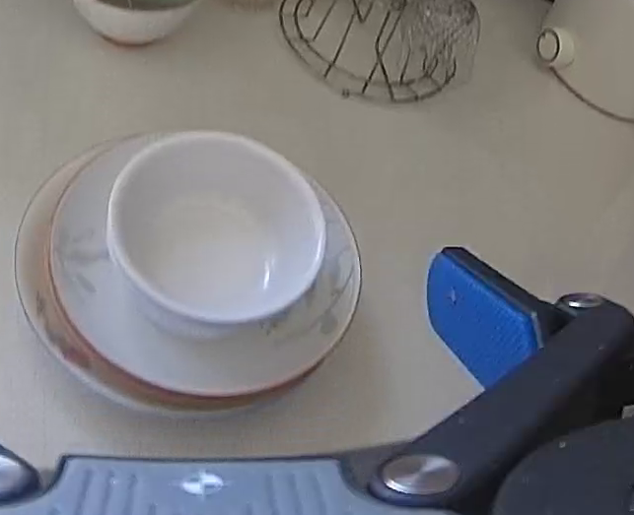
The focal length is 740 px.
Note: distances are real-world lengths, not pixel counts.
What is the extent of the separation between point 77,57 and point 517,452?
0.551 metres

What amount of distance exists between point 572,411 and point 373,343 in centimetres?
40.7

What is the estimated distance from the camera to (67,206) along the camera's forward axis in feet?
1.394

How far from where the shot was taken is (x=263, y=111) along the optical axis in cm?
57.7

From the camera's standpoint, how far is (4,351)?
40.7cm

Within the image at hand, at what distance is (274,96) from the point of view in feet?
1.936

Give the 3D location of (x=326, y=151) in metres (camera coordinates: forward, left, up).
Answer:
(0.572, -0.008, 0.083)

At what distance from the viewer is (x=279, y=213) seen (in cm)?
43.8

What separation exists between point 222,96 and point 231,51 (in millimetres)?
55

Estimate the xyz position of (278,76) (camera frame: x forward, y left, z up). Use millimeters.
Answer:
(603, 31, 151)

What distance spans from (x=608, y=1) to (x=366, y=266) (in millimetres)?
355

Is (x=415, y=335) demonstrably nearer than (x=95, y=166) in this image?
No

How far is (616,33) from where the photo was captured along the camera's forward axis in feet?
2.096

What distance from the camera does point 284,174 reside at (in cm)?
43.0

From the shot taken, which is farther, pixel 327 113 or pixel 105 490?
pixel 327 113

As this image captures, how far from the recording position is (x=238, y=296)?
0.427m

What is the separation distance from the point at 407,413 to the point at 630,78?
1.348 ft

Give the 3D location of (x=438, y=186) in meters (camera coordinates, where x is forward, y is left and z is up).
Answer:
(0.586, -0.097, 0.054)

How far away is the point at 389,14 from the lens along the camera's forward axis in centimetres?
69.1

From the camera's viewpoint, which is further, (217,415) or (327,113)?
(327,113)

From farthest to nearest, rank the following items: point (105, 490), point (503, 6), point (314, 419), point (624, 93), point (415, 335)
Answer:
point (503, 6), point (624, 93), point (415, 335), point (314, 419), point (105, 490)

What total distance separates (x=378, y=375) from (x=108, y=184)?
0.691 ft

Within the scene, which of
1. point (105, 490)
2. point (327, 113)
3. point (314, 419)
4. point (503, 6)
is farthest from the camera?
point (503, 6)
